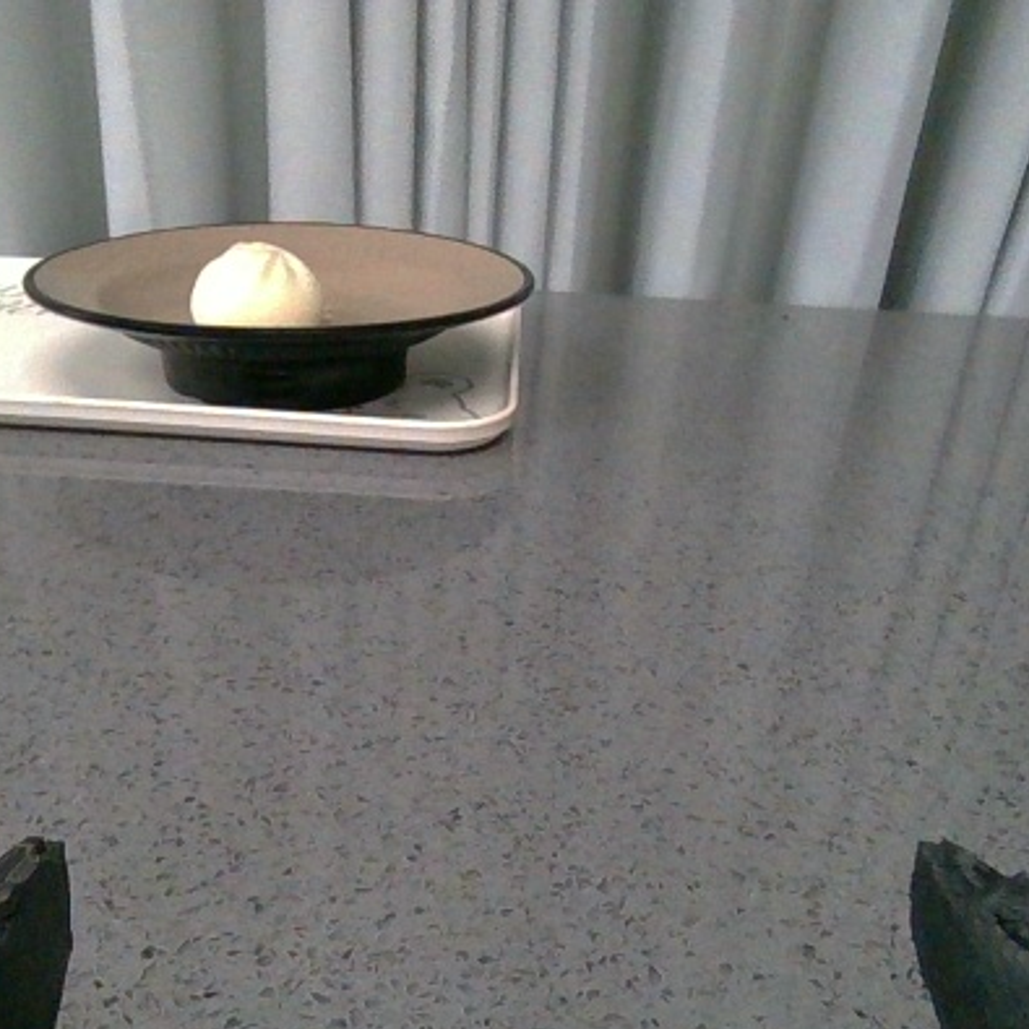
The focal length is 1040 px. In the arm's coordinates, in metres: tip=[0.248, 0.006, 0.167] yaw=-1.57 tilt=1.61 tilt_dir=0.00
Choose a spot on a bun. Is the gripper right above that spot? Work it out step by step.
Bun: pixel (251, 280)
Where the gripper would land: below the picture
Gap right in the picture: about -0.064 m
Gap up in the picture: about 0.374 m
Picture right, in the arm's axes = (cos(yaw), sin(yaw)) = (cos(-1.57), sin(-1.57)) = (0.001, -1.000)
Picture up, in the arm's axes = (-sin(yaw), cos(yaw)) = (1.000, 0.001)
Move = gap right * picture right + gap up * picture up = -0.064 * (0.001, -1.000) + 0.374 * (1.000, 0.001) = (0.374, 0.064) m
Goal = tip + move = (0.248, 0.006) + (0.374, 0.064) = (0.622, 0.070) m
Distance to move = sqrt(0.374^2 + 0.064^2) = 0.379 m
Lined up (within 0.02 m)? 0.379 >= 0.02, so no
